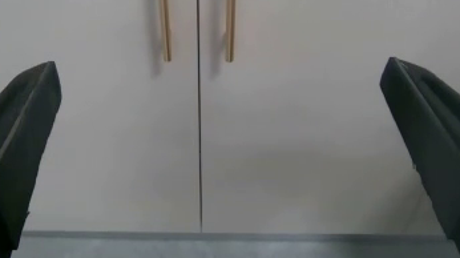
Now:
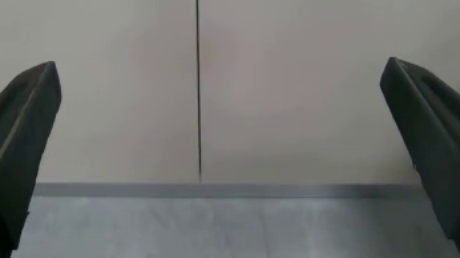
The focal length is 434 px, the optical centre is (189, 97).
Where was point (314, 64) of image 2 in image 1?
[298, 142]
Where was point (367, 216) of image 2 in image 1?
[349, 257]
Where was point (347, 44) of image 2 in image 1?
[326, 128]
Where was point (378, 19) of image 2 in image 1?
[352, 110]
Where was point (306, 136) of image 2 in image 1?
[293, 195]
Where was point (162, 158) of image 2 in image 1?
[167, 212]
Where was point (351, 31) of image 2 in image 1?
[329, 118]
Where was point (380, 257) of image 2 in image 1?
out of view
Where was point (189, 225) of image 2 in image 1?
out of view
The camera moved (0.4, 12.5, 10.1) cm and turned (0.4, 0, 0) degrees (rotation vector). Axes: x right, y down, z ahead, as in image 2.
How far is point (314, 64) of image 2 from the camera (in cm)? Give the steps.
In image 1: (298, 142)
Lens distortion: small
Corrected for the turn = (298, 142) rotated by (-0.4, 0, 0) degrees = (298, 145)
Disparity in y = 145 - 64 = 81 px
Pixels from centre = 145 - 97 = 48 px
Depth = (focal length × move down - pixels from centre × move ahead) / disparity = (434 × 12.5 - 48 × 10.1) / 81 = (5425 - 484.8) / 81 = 4940.2 / 81 = 61.0 cm
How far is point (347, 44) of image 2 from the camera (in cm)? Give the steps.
In image 1: (326, 128)
Lens distortion: small
Corrected for the turn = (326, 128) rotated by (-0.4, 0, 0) degrees = (326, 131)
Disparity in y = 131 - 44 = 87 px
Pixels from centre = 131 - 97 = 34 px
Depth = (focal length × move down - pixels from centre × move ahead) / disparity = (434 × 12.5 - 34 × 10.1) / 87 = (5425 - 343.4) / 87 = 5081.6 / 87 = 58.4 cm
